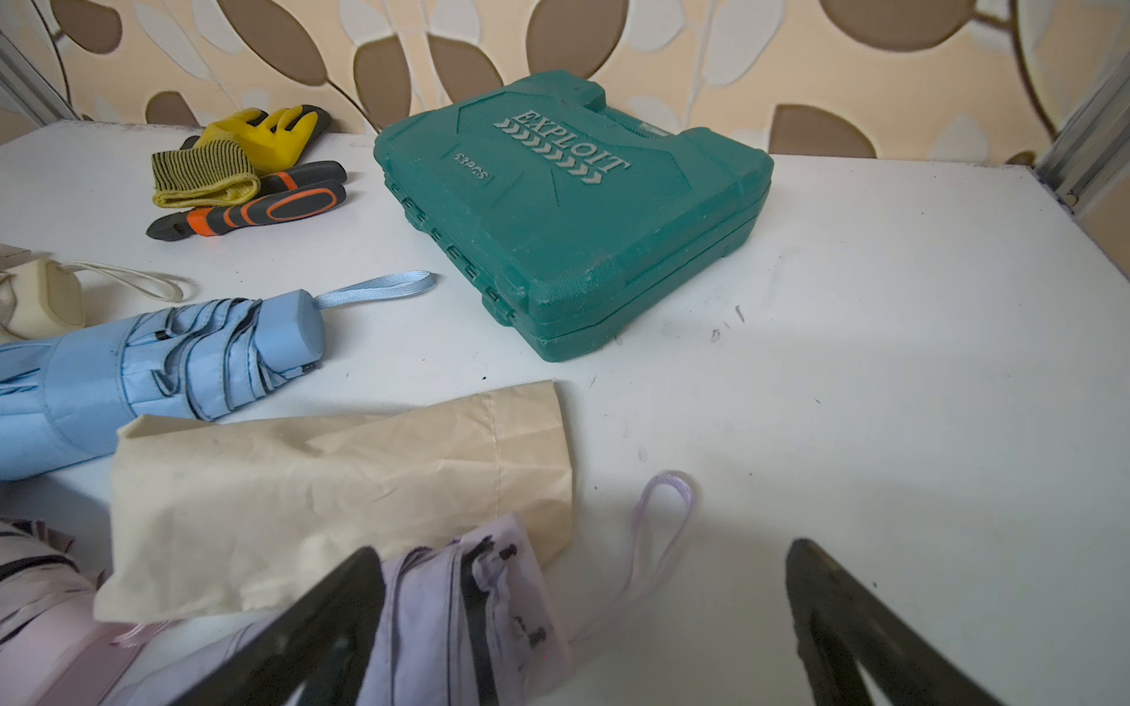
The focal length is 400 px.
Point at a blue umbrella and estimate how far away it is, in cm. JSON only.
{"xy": [182, 361], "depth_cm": 20.5}
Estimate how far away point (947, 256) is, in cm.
26.8
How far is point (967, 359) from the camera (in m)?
0.214
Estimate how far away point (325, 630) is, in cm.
7.6
